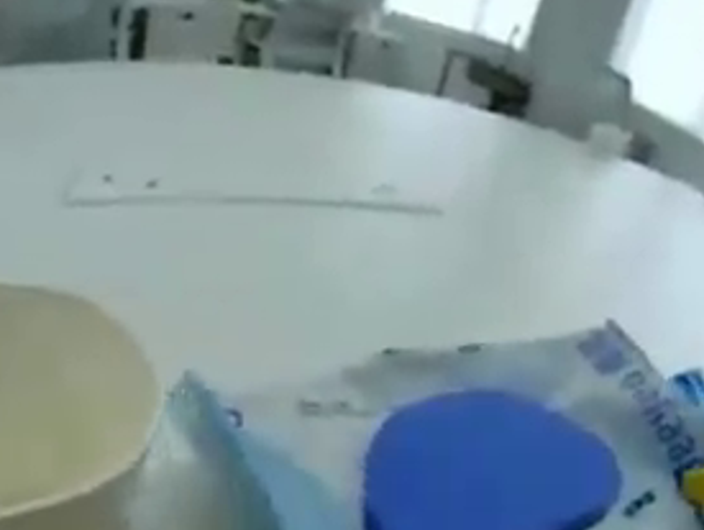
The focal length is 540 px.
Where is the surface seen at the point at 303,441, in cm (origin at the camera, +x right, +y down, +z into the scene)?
(-1.6, 5.9, 17.5)

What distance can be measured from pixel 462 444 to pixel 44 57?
0.993 metres

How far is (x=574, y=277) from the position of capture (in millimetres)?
438

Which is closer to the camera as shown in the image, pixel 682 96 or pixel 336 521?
pixel 336 521

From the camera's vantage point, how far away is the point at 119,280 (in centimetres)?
26.3

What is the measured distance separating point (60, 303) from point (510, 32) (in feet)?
11.414

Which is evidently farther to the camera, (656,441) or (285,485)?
(656,441)

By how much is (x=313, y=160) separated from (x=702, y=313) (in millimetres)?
433

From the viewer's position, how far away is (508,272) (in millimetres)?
398

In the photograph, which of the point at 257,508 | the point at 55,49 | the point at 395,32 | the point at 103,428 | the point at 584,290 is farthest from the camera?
the point at 395,32

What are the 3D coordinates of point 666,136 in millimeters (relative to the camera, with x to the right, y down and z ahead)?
(1485, -692, 2236)

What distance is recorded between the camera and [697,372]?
1.103ft

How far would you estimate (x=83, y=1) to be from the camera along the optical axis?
33.73 inches

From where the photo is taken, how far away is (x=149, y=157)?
16.76 inches

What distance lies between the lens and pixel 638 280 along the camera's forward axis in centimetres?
50.3

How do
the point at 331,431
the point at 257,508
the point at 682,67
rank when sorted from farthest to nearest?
the point at 682,67, the point at 331,431, the point at 257,508

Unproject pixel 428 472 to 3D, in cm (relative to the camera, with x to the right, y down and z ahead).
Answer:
(2.7, 6.7, 17.0)

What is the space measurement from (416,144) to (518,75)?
228.2 centimetres

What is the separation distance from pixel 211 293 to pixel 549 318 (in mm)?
222

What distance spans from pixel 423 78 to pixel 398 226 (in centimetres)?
321.2

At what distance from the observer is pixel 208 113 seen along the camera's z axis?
57.9 centimetres

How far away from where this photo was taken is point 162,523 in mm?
151

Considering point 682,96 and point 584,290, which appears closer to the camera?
point 584,290
